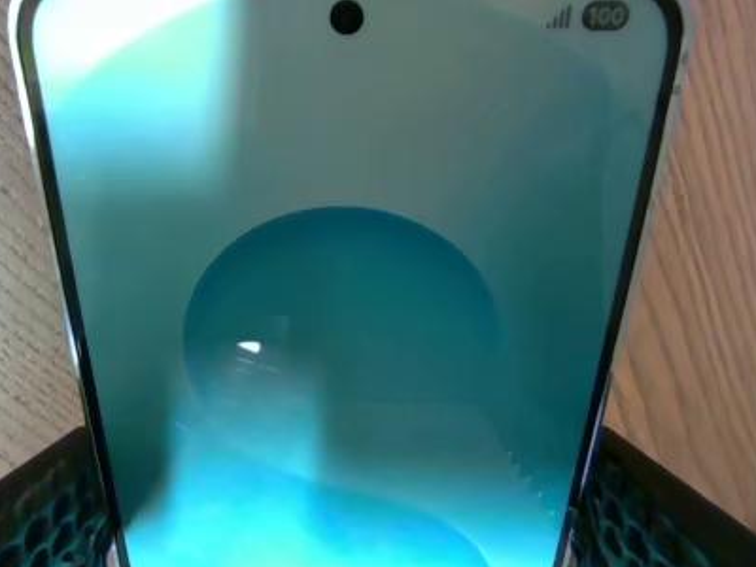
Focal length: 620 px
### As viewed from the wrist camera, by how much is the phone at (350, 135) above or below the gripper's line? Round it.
Go 5 cm up.

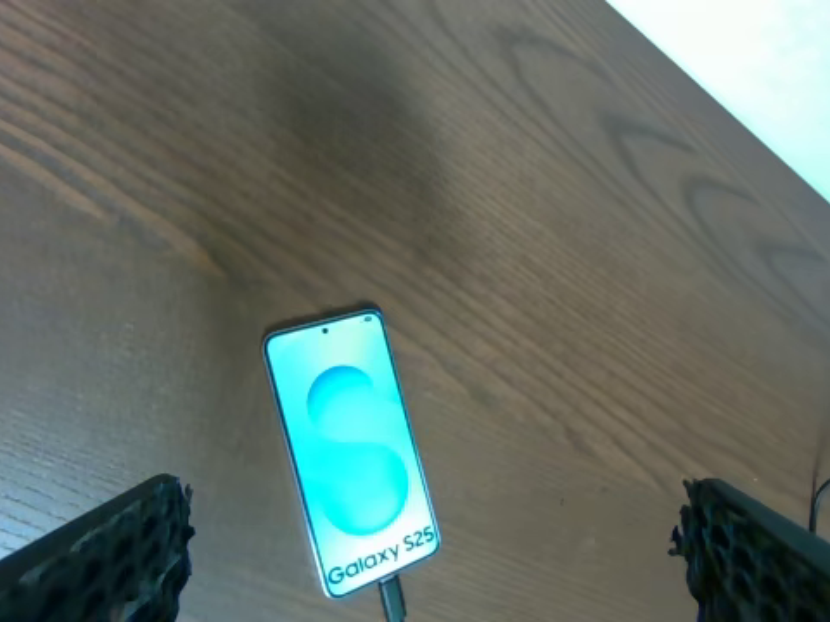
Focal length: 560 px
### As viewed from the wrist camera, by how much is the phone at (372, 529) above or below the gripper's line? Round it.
Go 17 cm down.

